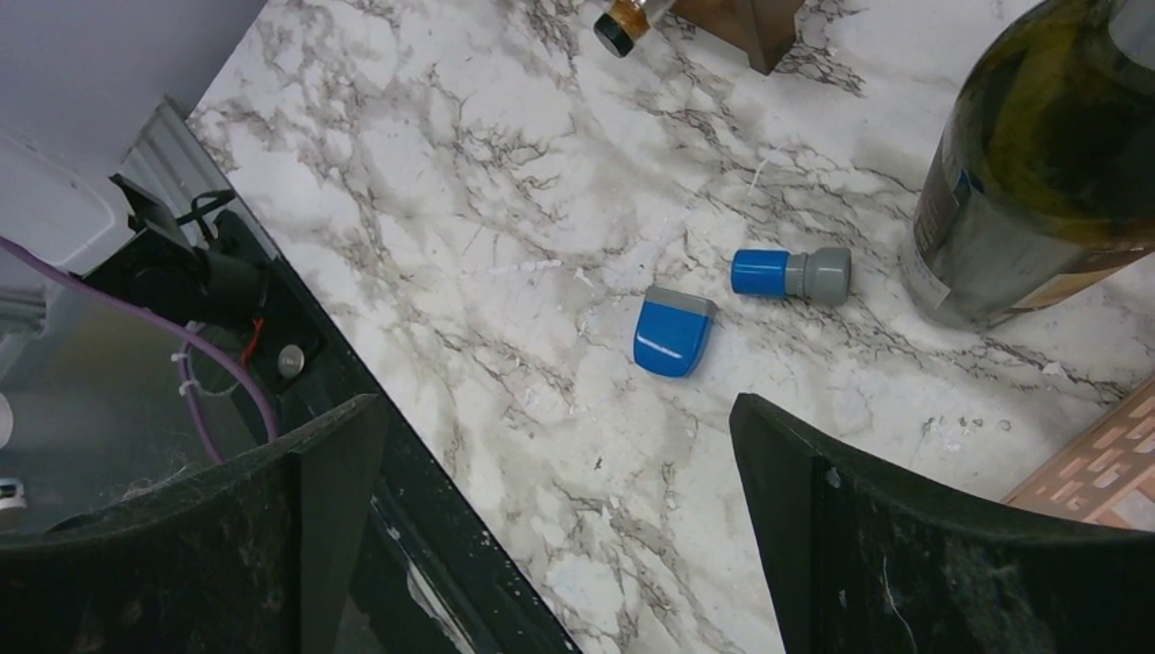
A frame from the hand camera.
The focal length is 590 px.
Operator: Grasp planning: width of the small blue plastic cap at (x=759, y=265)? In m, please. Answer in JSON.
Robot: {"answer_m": 0.030}
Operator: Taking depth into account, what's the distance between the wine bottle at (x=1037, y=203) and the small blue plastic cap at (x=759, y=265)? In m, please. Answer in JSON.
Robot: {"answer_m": 0.181}
